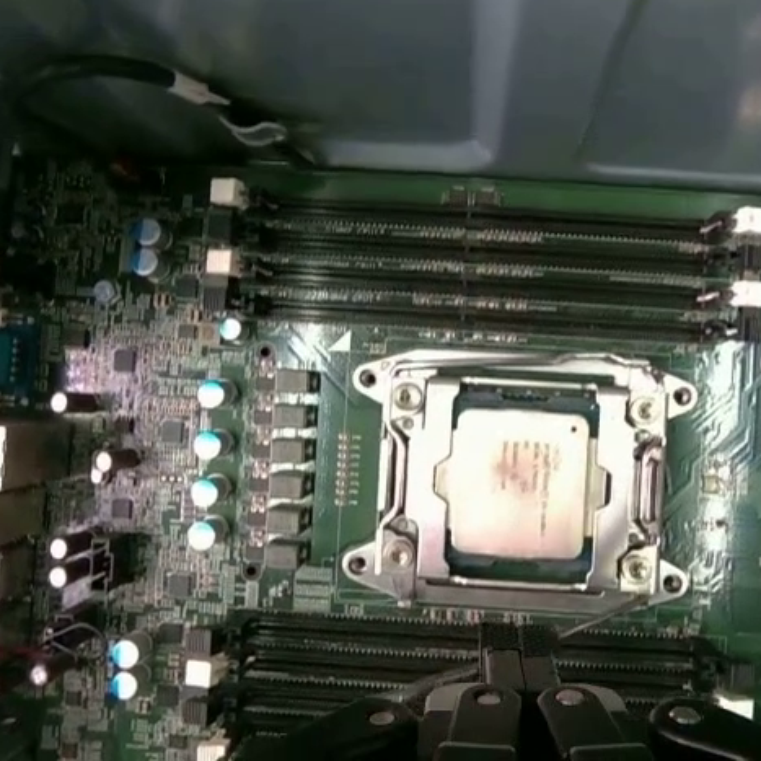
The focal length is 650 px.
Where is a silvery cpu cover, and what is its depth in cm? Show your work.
Position in the image: (419, 468)
Endpoints: (380, 478), (663, 488)
Size in pixels = sqrt((663 - 380)^2 + (488 - 478)^2) = 283 px
Real size: about 8.3 cm
Distance from the camera = focal length * real size / size in pixels = 650 * 8.3 / 283 = 19.1 cm
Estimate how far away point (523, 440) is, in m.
0.186
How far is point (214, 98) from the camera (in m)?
0.156
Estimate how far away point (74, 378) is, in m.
0.195
